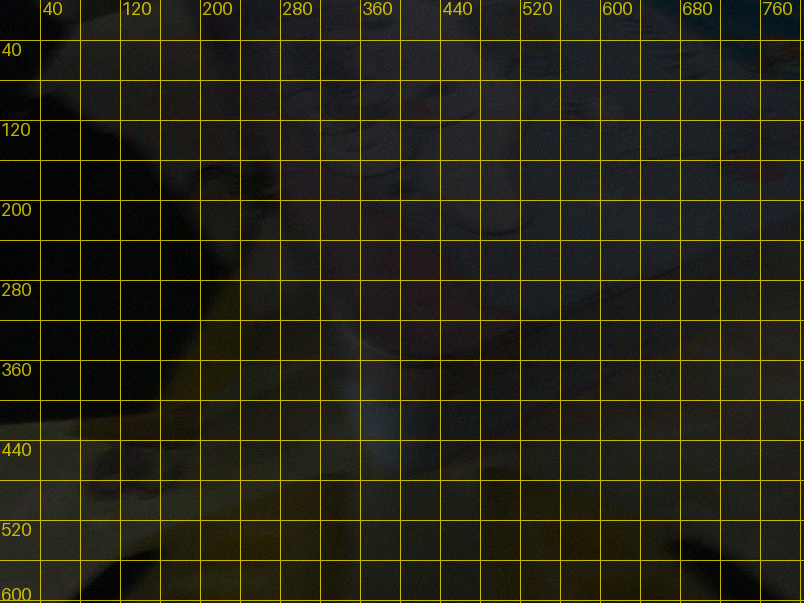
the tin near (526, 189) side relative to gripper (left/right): right
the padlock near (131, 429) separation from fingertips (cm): 8.0
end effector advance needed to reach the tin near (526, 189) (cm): 2.7
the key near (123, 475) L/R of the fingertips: left
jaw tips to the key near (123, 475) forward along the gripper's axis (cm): 3.3
